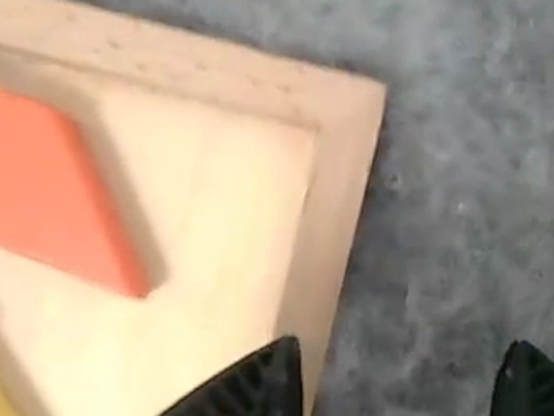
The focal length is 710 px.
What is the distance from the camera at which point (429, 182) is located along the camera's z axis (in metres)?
0.13

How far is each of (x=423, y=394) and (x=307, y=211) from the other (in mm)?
42

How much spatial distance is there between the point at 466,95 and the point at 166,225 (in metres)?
0.06

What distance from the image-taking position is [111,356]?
0.437 ft

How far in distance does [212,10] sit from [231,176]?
0.100ft

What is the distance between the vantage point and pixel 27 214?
12.8 cm

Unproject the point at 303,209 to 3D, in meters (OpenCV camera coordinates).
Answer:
(0.005, 0.000, 0.127)

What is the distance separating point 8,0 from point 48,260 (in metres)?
0.04

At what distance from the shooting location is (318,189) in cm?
12.6

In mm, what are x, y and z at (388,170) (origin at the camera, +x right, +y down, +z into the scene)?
(21, -7, 133)

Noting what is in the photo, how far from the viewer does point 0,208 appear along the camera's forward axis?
129mm

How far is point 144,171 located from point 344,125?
37mm

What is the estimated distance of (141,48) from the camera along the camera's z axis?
0.13m

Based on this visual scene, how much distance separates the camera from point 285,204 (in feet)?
0.43

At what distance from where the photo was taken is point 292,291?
0.13 metres

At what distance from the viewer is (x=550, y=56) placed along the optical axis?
0.13m

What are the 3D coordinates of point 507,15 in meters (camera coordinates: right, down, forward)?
(0.043, -0.036, 0.133)
